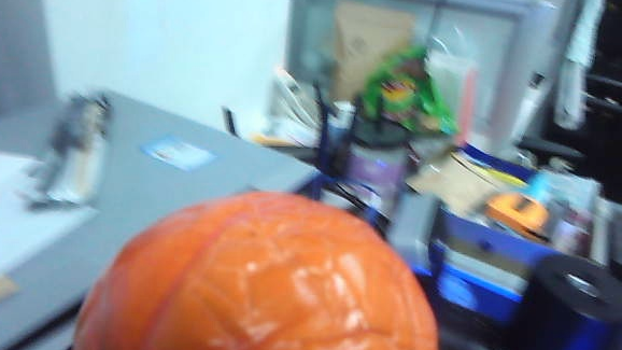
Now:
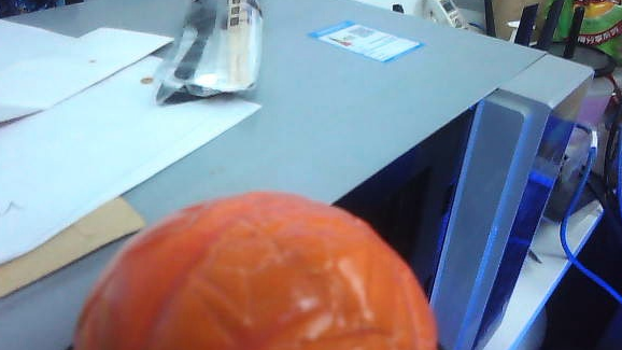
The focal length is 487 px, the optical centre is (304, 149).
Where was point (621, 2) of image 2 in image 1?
[412, 88]
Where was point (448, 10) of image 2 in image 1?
[294, 91]
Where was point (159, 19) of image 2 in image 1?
[31, 141]
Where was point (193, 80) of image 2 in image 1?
[50, 194]
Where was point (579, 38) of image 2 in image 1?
[388, 116]
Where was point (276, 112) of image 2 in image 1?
[104, 212]
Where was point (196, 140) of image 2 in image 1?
[49, 235]
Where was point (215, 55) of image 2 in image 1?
[67, 173]
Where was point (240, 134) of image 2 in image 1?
[78, 229]
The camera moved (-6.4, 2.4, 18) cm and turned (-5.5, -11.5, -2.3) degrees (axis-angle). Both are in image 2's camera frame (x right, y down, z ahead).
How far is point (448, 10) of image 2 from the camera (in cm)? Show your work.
Match in image 1: (294, 91)
Lens distortion: small
With the camera's turn undone = (294, 91) rotated by (5.5, 11.5, 2.3) degrees = (397, 43)
Parallax in x = 397 - 448 = -51 px
Pixels from centre = 397 - 304 = 93 px
Depth = (focal length · move right - pixels from centre · move ahead) / parallax = (487 · (-6.4) - 93 · 18) / (-51) = (-3116.8 - 1674) / (-51) = -4790.8 / (-51) = 93.9 cm
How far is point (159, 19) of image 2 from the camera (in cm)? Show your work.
Match in image 1: (31, 141)
Lens distortion: small
With the camera's turn undone = (31, 141) rotated by (5.5, 11.5, 2.3) degrees = (148, 88)
Parallax in y = 88 - 19 = 69 px
Pixels from centre = 88 - 149 = -61 px
Depth = (focal length · move down - pixels from centre · move ahead) / parallax = (487 · 2.4 - (-61) · 18) / 69 = (1168.8 - (-1098)) / 69 = 2266.8 / 69 = 32.9 cm
